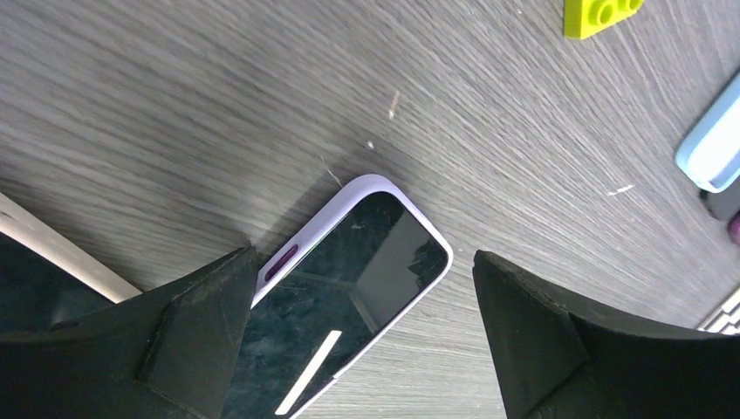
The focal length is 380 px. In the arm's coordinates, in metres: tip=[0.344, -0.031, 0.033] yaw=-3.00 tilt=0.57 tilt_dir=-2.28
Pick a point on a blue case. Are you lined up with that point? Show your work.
Blue case: pixel (708, 153)
Spot straight below the gripper: (355, 249)
Gap right in the picture ≈ 0.279 m
Gap up in the picture ≈ -0.005 m (as if seen from straight overhead; perspective puts the point's pixel above the landing spot)
Picture right, in the arm's axes = (cos(yaw), sin(yaw)) = (cos(-3.00), sin(-3.00)) = (-0.990, -0.141)
Picture up, in the arm's axes = (-sin(yaw), cos(yaw)) = (0.141, -0.990)
Move = gap right × picture right + gap up × picture up = 0.279 × (-0.990, -0.141) + (-0.005) × (0.141, -0.990) = (-0.277, -0.034) m
Goal = tip + move = (0.344, -0.031) + (-0.277, -0.034) = (0.067, -0.065) m
Distance to move = √((-0.277)² + (-0.034)²) = 0.279 m
Lined up (within 0.02 m)? 0.279 ≥ 0.02, so no
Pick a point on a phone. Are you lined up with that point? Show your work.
Phone: pixel (366, 257)
Spot straight below the gripper: (355, 249)
Gap right in the picture ≈ 0.005 m
Gap up in the picture ≈ -0.007 m
Picture right, in the arm's axes = (cos(yaw), sin(yaw)) = (cos(-3.00), sin(-3.00)) = (-0.990, -0.141)
Picture up, in the arm's axes = (-sin(yaw), cos(yaw)) = (0.141, -0.990)
Move = gap right × picture right + gap up × picture up = 0.005 × (-0.990, -0.141) + (-0.007) × (0.141, -0.990) = (-0.006, 0.006) m
Goal = tip + move = (0.344, -0.031) + (-0.006, 0.006) = (0.338, -0.025) m
Distance to move = √((-0.006)² + 0.006²) = 0.008 m
Lined up (within 0.02 m)? 0.008 < 0.02, so yes
